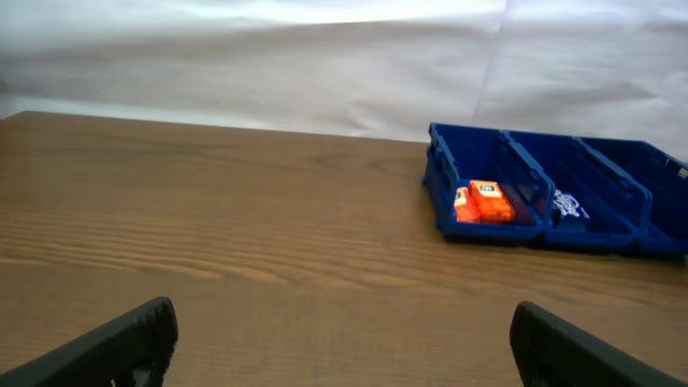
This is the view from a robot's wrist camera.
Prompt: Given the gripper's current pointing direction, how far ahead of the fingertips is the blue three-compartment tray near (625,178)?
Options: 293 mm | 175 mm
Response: 293 mm

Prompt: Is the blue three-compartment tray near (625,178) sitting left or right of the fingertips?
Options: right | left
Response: right

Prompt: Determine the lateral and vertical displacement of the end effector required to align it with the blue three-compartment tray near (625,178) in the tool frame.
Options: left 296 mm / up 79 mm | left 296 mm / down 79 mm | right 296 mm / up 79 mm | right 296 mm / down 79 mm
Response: right 296 mm / down 79 mm

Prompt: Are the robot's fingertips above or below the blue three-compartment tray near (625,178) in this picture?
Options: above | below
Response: below

